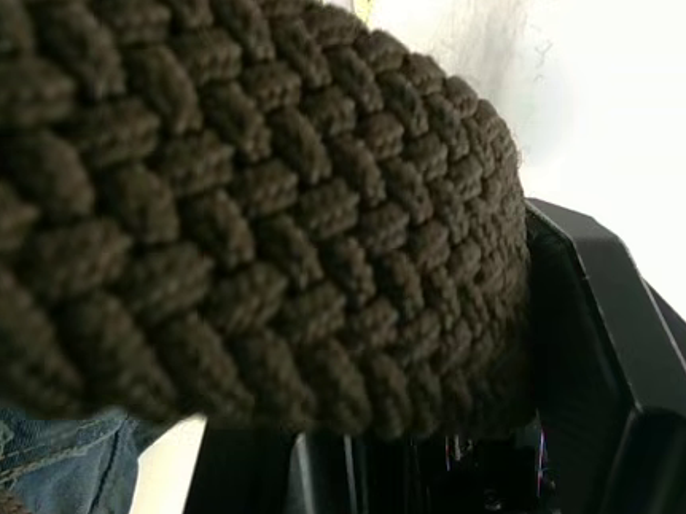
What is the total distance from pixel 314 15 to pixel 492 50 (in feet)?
2.503

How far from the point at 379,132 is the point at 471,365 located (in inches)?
1.01

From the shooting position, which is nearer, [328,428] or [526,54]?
[328,428]

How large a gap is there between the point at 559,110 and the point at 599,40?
5.00 inches

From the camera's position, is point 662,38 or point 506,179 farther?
point 662,38

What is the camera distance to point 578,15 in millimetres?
682

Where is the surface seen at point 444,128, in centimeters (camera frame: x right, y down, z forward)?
(1.1, -1.4, 6.5)

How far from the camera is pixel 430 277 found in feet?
0.201

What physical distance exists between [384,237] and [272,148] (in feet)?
0.044

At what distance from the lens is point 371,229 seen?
60 mm

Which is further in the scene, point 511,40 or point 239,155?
point 511,40

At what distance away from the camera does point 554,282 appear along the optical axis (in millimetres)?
70

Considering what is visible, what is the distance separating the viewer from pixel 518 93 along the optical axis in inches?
32.11

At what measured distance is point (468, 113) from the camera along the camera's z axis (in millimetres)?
67

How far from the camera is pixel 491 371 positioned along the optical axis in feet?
0.217

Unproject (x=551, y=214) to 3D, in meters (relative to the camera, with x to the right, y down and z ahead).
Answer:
(0.027, -0.006, 0.078)

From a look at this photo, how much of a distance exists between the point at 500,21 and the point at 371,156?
0.739m

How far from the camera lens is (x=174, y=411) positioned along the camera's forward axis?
5.7 cm

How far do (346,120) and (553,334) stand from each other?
33 millimetres

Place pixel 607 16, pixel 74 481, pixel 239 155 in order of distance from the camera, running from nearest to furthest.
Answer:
1. pixel 239 155
2. pixel 74 481
3. pixel 607 16

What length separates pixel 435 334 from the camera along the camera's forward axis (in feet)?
0.201

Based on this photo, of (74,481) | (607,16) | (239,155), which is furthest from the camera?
(607,16)

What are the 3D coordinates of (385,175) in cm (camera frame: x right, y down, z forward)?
(0.4, -0.8, 6.1)
